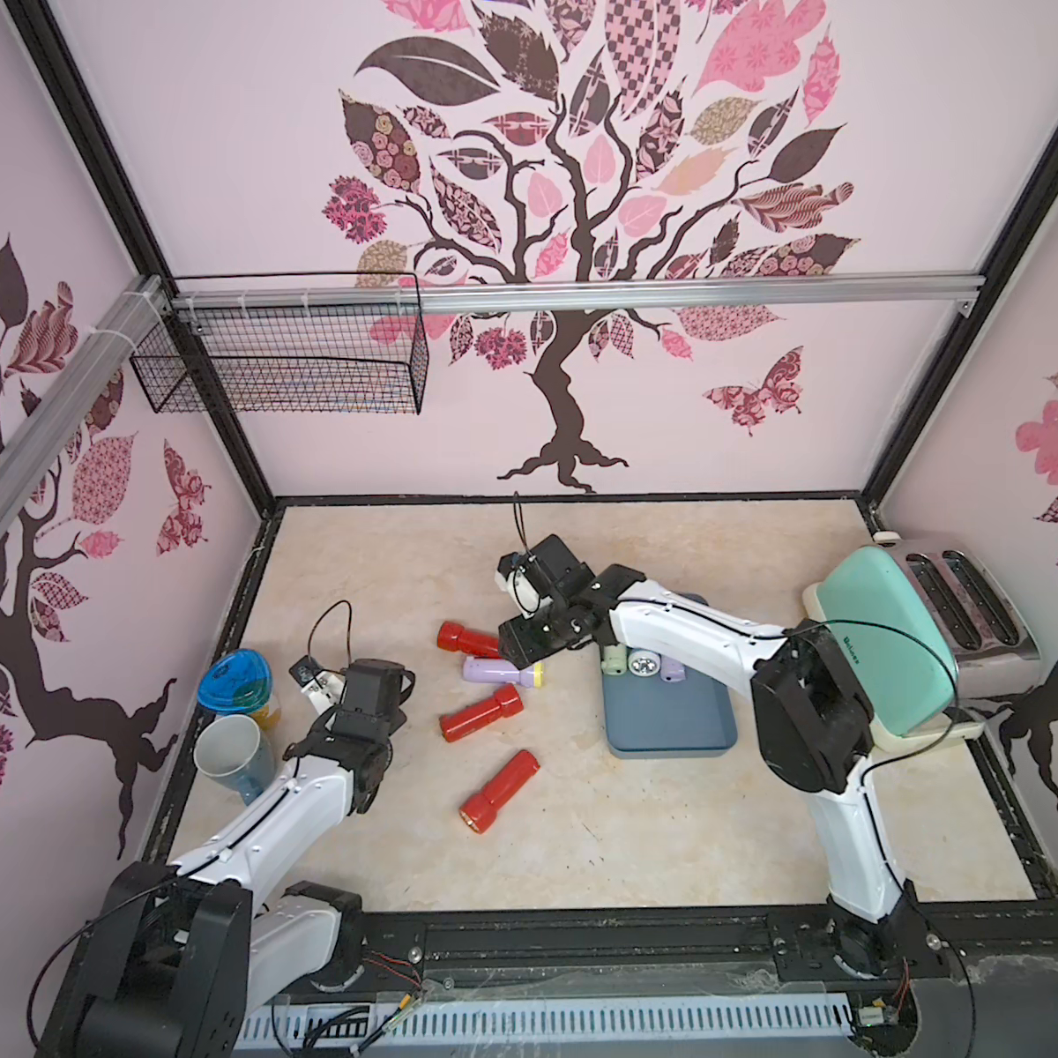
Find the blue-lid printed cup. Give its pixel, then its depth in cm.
(238, 681), 87.9 cm
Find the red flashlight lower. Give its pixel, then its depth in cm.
(477, 815), 82.2 cm
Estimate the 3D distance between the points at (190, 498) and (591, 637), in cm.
72.6
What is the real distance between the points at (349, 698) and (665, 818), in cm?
45.4
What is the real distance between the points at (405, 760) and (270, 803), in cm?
38.8
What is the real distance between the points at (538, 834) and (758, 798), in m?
0.30
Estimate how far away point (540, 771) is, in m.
0.89
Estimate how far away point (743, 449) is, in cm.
120.7
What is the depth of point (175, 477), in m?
0.99
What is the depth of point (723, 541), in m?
1.17
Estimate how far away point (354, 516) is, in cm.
122.4
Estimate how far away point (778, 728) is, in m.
0.54
